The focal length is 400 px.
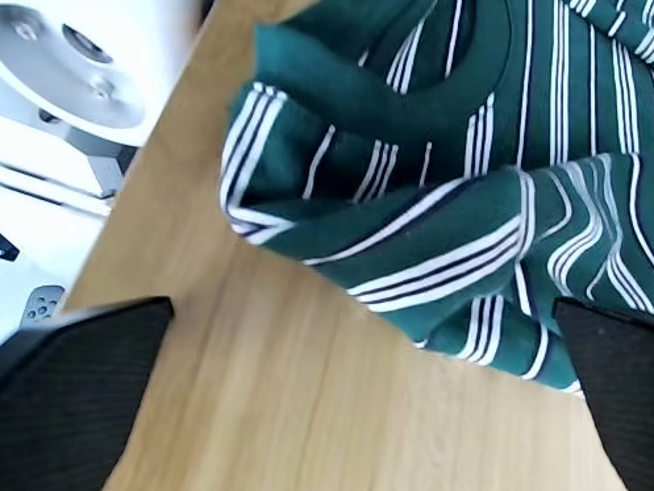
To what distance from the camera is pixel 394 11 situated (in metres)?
0.17

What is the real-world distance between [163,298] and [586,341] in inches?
3.91

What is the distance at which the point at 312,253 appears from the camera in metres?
0.11

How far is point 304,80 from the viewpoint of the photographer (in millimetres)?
129

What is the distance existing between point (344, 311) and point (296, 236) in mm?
28

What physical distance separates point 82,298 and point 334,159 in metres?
0.08

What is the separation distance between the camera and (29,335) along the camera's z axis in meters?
0.06

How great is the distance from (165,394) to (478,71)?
0.17m

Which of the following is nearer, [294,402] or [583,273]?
[294,402]

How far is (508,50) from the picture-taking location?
18.5 cm

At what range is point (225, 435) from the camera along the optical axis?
98mm

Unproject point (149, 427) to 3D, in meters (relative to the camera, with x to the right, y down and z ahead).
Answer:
(-0.043, 0.044, 0.094)

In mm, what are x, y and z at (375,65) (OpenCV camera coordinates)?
(18, -66, 154)

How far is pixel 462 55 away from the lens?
17.2 centimetres

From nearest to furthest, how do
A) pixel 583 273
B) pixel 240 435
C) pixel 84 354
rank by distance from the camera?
1. pixel 84 354
2. pixel 240 435
3. pixel 583 273

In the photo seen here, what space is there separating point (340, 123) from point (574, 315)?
3.41 inches

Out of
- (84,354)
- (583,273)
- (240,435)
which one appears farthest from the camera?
(583,273)

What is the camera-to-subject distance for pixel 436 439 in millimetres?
115

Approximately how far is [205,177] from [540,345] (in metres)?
0.11

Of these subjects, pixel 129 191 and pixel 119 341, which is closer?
pixel 119 341

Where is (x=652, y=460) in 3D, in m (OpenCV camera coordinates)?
(0.056, 0.037, 0.067)

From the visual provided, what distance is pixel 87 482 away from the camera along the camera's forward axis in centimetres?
6.5

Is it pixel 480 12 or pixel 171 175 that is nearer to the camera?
pixel 171 175
